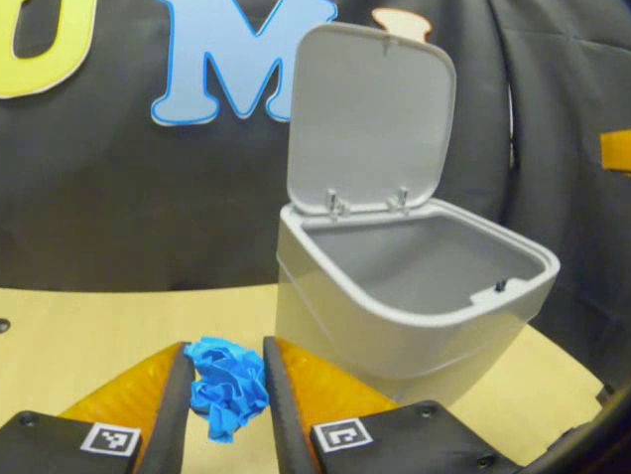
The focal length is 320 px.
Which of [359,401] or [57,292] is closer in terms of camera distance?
[359,401]

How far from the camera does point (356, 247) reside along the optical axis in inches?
14.67

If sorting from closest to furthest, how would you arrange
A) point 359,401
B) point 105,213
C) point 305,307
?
point 359,401 < point 305,307 < point 105,213

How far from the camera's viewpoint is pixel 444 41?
2.170 feet

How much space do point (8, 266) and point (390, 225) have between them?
757 millimetres

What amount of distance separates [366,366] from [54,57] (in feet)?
2.27

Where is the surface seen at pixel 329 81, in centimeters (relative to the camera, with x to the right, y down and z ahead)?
(2.3, -16.4, 27.2)

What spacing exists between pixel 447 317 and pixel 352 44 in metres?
0.27

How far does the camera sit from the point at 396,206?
37.6cm

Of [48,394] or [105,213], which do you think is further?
[105,213]

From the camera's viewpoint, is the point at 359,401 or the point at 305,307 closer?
the point at 359,401

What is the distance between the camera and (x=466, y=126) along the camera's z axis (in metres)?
0.76

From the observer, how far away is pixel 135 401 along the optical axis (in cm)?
7.8

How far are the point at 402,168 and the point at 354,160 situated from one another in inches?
2.66

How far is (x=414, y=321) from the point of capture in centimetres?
16.9

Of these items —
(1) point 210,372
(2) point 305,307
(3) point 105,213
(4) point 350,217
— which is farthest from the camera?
(3) point 105,213

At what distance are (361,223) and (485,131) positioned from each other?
722 millimetres

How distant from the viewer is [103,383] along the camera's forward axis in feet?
1.20

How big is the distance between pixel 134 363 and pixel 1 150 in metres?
0.53

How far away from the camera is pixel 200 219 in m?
0.60

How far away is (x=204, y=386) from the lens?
11.8 cm

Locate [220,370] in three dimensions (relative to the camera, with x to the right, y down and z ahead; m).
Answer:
(-0.036, 0.066, 0.122)

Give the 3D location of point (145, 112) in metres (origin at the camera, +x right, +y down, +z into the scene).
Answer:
(-0.295, -0.255, 0.468)
